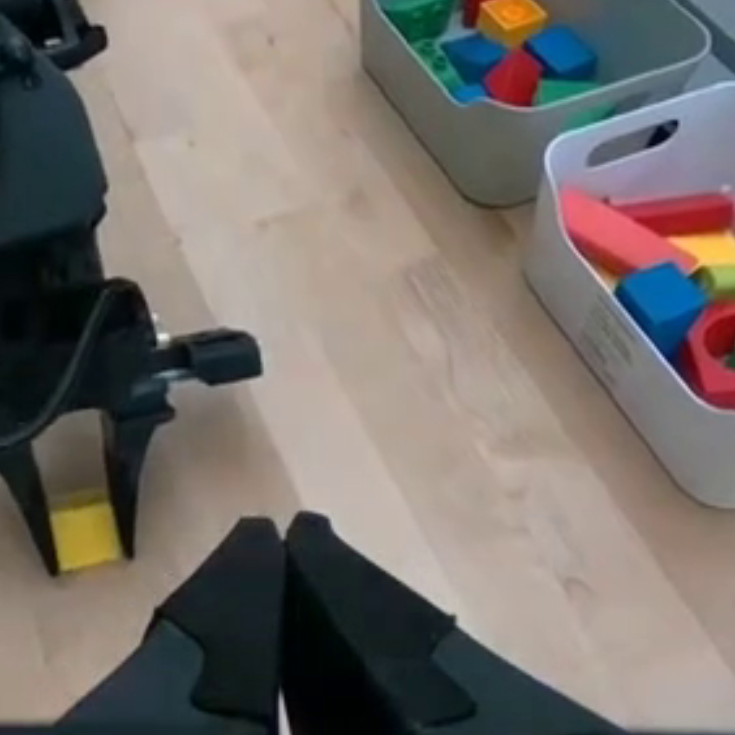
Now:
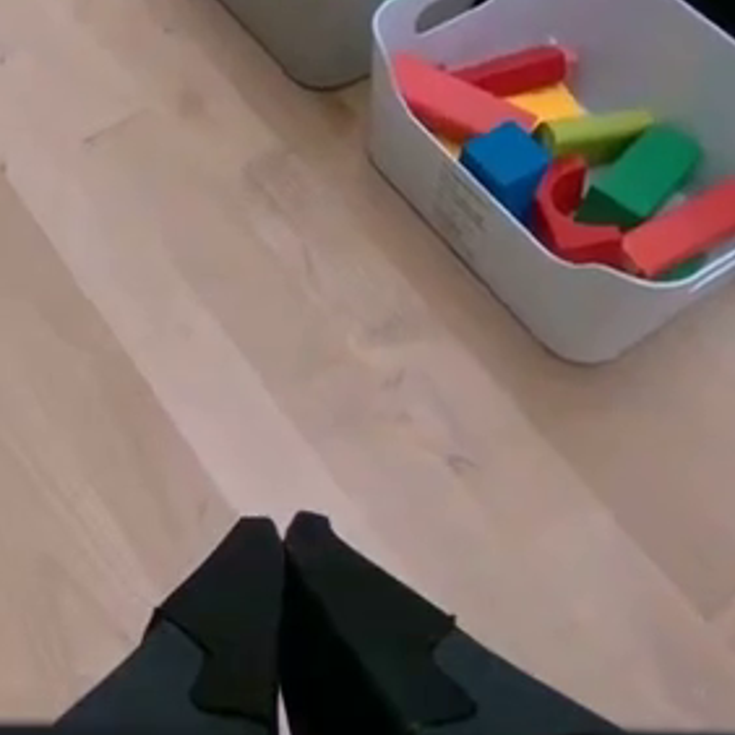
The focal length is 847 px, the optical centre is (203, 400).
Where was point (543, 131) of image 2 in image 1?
[702, 275]
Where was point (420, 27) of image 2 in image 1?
[591, 162]
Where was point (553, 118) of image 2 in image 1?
[715, 263]
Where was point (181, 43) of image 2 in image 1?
[358, 147]
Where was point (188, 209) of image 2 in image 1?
[343, 301]
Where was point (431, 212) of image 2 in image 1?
[578, 336]
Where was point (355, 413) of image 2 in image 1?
[476, 518]
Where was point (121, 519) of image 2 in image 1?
hidden
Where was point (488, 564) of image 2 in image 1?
[590, 690]
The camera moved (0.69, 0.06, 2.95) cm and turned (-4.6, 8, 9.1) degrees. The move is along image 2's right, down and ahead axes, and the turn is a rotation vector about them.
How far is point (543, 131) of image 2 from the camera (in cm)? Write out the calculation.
In image 1: (702, 275)
Lens distortion: small
Corrected for the turn = (702, 275) rotated by (4.6, -8, -9.1) degrees = (532, 150)
Parallax in y = 150 - 131 = 19 px
Pixels from centre = 150 - 400 = -250 px
Depth = (focal length * move down - pixels from centre * move ahead) / parallax = (847 * 0.06 - (-250) * 2.95) / 19 = (50.82 - (-737.5)) / 19 = 788.32 / 19 = 41.5 cm
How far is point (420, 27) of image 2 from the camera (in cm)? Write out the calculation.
In image 1: (591, 162)
Lens distortion: small
Corrected for the turn = (591, 162) rotated by (4.6, -8, -9.1) degrees = (419, 52)
Parallax in y = 52 - 27 = 25 px
Pixels from centre = 52 - 400 = -348 px
Depth = (focal length * move down - pixels from centre * move ahead) / parallax = (847 * 0.06 - (-348) * 2.95) / 25 = (50.82 - (-1026.6)) / 25 = 1077.42 / 25 = 43.1 cm
